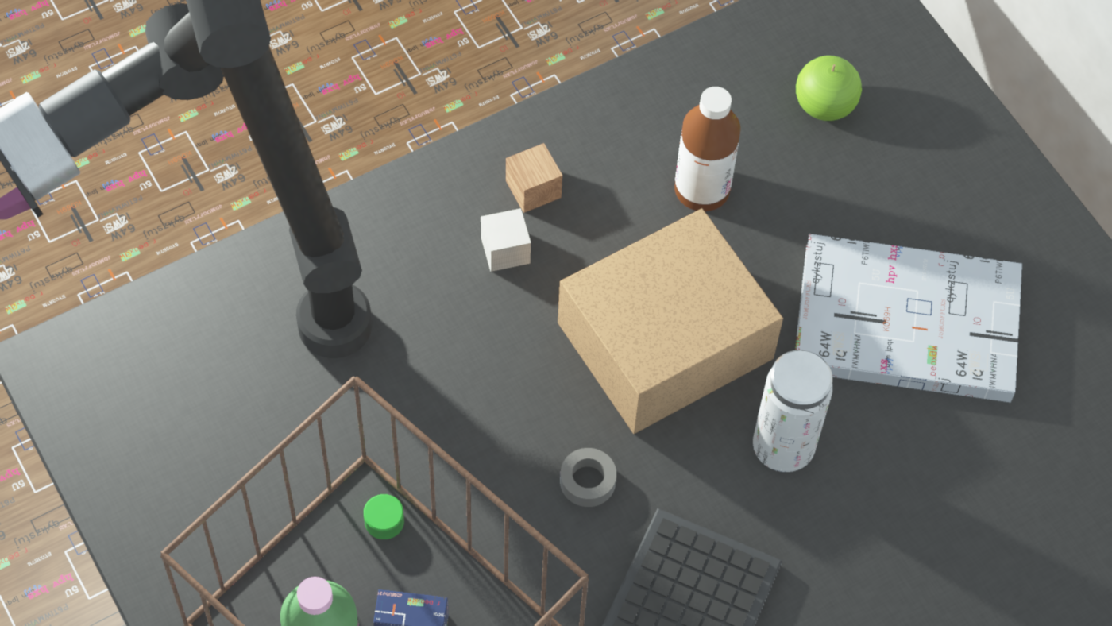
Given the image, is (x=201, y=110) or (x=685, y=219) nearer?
(x=685, y=219)

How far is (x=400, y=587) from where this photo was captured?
2.12 metres

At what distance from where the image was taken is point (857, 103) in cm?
237.4

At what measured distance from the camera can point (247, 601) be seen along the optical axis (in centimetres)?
211.4

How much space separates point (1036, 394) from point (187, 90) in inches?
35.60

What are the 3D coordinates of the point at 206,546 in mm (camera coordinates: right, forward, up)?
(-335, 2140, -224)

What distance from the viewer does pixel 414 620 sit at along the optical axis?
81.15 inches

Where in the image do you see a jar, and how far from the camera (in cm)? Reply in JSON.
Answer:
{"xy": [793, 411], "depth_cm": 207.7}

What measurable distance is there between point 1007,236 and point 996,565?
0.37 metres

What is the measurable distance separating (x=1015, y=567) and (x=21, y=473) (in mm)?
1601

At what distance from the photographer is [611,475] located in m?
2.17

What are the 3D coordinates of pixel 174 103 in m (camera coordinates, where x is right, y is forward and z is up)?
(-0.601, 3.514, 0.329)

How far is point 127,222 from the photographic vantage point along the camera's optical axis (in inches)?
134.13

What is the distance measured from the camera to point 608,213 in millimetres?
2333

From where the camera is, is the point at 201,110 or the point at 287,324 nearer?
the point at 287,324

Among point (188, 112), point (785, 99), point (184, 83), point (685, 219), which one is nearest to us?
point (184, 83)

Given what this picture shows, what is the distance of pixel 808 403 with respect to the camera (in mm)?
2064

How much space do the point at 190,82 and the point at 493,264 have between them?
1.545 ft
